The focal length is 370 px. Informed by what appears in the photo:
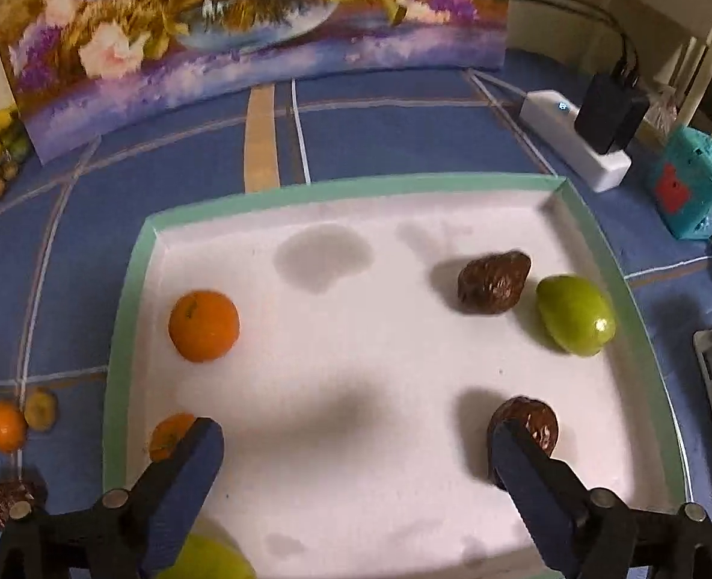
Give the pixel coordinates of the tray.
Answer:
[357, 188]

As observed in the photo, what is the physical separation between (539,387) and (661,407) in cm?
7.8

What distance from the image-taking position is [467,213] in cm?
24.0

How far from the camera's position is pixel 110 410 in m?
0.15

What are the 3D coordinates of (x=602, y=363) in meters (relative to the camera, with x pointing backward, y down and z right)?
(-0.182, 0.041, 0.148)

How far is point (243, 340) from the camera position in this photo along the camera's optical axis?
0.20m

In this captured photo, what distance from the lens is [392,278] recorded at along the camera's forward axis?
0.701ft

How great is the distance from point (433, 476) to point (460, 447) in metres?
0.02

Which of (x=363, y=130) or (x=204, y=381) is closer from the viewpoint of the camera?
(x=204, y=381)

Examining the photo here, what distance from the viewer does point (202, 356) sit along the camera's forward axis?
171mm

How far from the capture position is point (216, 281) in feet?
0.70

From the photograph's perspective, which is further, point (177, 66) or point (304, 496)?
point (177, 66)

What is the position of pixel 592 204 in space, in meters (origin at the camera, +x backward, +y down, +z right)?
(-0.253, -0.074, 0.193)

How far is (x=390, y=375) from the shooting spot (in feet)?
0.60

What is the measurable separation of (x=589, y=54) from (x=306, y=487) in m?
0.64

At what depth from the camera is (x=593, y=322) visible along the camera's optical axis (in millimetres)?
162

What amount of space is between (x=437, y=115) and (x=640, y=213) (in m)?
0.20

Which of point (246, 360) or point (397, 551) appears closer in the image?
point (397, 551)
